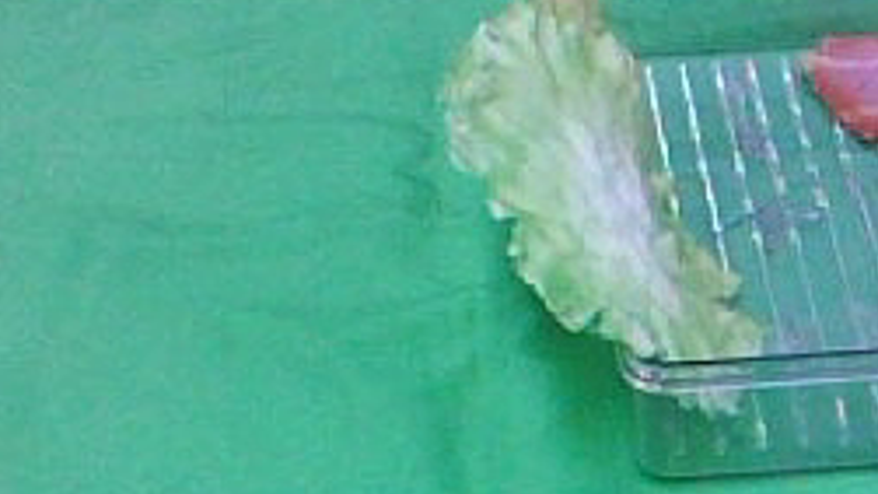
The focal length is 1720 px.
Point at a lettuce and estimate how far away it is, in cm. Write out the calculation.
Location: (547, 110)
Endpoints: (501, 14), (658, 355)
Size in pixels = √((658 - 501)² + (355 - 14)²) = 375 px
True size ≈ 9.7 cm
Distance = focal length × true size / size in pixels = 1720 × 9.7 / 375 = 44.5 cm
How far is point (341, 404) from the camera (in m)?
0.468
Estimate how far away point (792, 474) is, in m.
0.449
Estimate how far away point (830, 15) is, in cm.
56.1
